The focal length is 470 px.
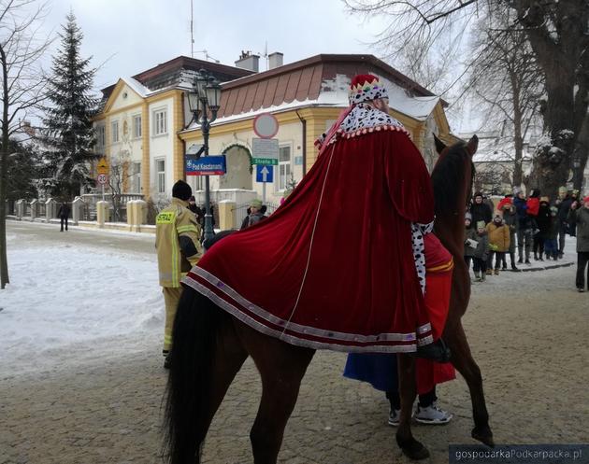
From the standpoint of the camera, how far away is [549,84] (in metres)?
13.0

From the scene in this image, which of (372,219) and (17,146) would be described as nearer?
(372,219)

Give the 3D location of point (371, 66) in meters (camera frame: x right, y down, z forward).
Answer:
(3.65, -7.82, 22.34)

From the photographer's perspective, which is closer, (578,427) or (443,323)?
(443,323)

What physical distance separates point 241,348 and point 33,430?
2264mm

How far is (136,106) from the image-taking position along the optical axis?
34125 mm

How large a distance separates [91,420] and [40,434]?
1.20ft

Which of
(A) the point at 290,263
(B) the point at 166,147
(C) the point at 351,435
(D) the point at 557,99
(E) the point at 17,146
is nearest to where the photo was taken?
(A) the point at 290,263

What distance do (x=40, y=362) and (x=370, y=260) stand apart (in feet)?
15.2

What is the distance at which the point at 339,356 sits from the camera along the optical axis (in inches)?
215

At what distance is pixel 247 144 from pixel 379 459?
23.5 m

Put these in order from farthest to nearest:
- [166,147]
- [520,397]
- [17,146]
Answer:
[166,147] → [17,146] → [520,397]

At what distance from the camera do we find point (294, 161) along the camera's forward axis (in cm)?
2366

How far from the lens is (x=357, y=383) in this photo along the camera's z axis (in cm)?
455

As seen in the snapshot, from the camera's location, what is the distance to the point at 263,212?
9.73m

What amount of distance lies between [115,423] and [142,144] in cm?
3197

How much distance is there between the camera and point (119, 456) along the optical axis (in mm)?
3229

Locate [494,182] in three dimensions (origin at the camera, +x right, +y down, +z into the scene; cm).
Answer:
(1499, -372, 3550)

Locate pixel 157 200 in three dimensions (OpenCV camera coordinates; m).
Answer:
(-8.93, -2.07, 30.81)

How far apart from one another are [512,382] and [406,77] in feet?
36.2

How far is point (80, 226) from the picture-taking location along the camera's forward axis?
30531mm

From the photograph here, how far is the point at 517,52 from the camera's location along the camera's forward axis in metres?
12.1

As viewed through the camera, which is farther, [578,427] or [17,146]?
[17,146]
